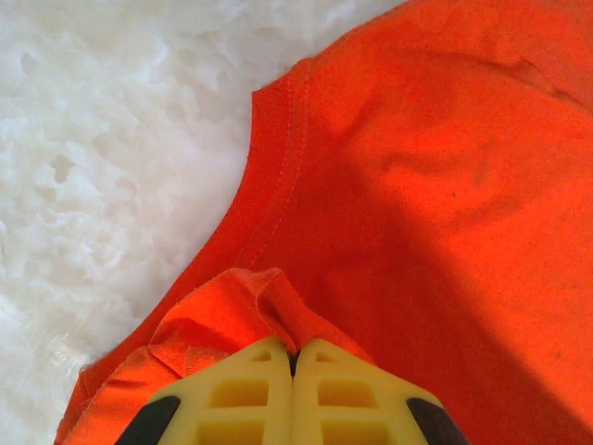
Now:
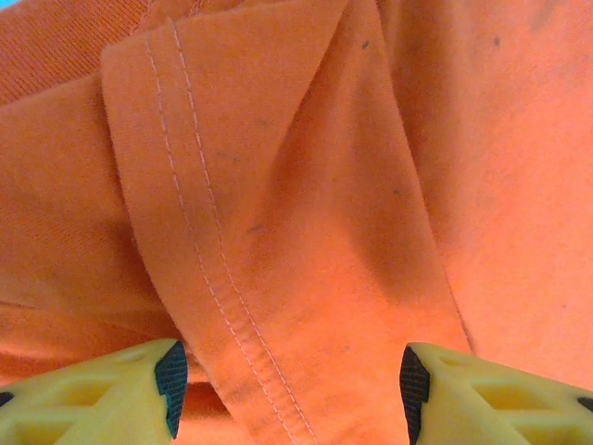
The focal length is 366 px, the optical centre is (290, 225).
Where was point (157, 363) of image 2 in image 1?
on the gripper
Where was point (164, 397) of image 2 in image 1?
on the gripper
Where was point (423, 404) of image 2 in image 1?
on the gripper
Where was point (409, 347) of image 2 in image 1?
on the gripper
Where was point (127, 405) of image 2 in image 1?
on the gripper
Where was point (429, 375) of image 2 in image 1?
on the gripper
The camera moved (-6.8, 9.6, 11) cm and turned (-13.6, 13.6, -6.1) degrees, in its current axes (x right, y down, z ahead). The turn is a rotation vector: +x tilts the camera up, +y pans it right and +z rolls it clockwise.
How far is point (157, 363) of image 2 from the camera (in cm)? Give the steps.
In image 1: it moves with the camera, so can't triangulate
Estimated depth ≈ 7.7 cm
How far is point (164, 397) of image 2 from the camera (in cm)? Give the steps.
In image 1: it moves with the camera, so can't triangulate
Estimated depth ≈ 8.1 cm
